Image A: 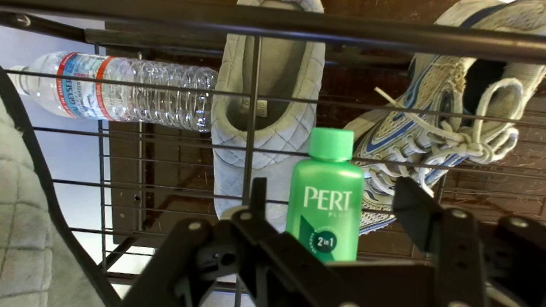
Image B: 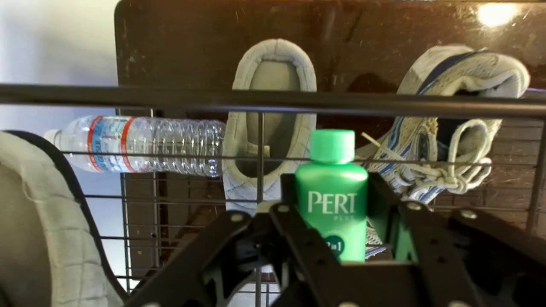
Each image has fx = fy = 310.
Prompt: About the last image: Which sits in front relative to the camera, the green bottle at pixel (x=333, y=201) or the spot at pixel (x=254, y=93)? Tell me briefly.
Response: The green bottle at pixel (x=333, y=201) is closer to the camera.

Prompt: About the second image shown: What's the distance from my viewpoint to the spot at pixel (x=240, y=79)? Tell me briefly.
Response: Looks like 320mm.

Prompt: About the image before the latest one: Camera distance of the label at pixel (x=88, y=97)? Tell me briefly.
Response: I'd say 279mm.

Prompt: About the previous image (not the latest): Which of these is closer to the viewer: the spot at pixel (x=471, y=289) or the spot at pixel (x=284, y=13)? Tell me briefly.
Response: The spot at pixel (x=471, y=289) is the nearer one.

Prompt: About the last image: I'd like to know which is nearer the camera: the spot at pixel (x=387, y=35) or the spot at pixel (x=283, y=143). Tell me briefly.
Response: The spot at pixel (x=283, y=143), I think.

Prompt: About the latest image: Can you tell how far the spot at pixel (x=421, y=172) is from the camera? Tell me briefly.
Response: Approximately 279mm.

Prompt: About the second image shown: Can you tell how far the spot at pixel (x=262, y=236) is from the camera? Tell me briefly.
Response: I'd estimate 118mm.

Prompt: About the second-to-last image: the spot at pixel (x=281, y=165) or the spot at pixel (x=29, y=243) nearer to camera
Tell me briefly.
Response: It looks like the spot at pixel (x=29, y=243) is nearer.

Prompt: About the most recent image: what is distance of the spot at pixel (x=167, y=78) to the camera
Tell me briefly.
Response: The camera is 506mm from the spot at pixel (x=167, y=78).

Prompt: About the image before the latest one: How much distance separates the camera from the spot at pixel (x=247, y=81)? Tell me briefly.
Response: Maybe 295mm.

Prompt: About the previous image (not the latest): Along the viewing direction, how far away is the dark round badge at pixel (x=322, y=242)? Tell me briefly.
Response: 158mm.

